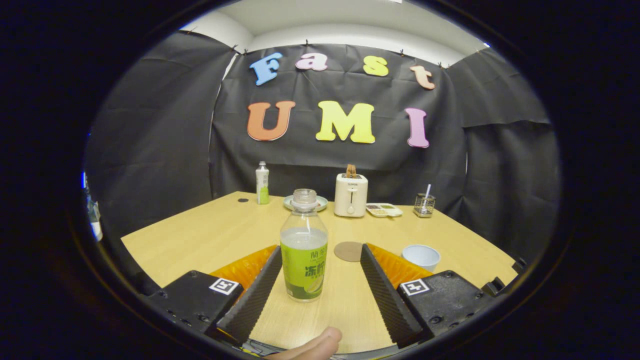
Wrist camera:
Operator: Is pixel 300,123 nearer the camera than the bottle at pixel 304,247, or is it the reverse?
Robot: the bottle at pixel 304,247
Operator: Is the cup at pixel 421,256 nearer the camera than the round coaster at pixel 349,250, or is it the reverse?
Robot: the cup
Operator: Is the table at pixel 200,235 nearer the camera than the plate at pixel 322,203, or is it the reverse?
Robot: the table
